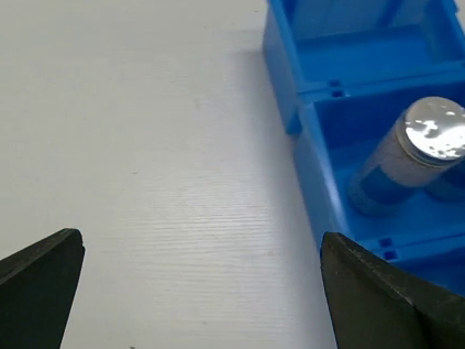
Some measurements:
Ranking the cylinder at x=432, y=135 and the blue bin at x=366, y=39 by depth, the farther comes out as the blue bin.
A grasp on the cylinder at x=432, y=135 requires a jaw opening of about 6 cm.
